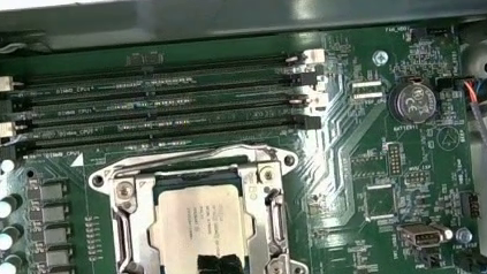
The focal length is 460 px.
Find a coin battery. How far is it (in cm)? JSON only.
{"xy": [413, 101], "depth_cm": 22.6}
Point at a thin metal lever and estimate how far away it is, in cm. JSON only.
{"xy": [167, 159], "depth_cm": 22.0}
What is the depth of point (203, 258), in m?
0.152
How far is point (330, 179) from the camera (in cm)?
22.8
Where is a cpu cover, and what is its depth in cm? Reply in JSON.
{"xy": [276, 220], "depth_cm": 22.0}
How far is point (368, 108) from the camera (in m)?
0.230
